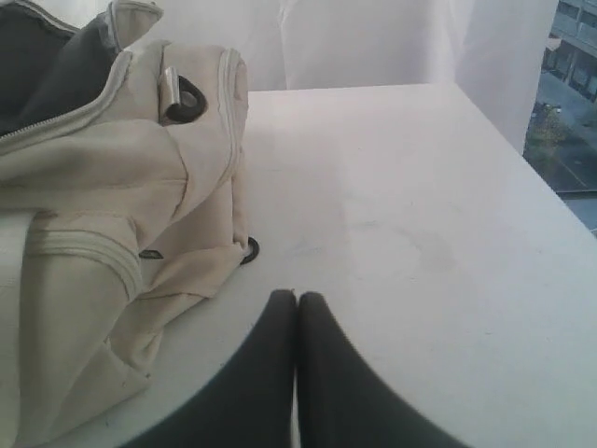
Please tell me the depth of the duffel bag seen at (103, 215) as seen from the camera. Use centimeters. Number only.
24.2
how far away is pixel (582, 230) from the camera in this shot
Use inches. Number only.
15.9
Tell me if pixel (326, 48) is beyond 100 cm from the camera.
no
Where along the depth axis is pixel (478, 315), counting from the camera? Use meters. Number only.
0.333
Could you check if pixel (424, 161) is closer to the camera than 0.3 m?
no
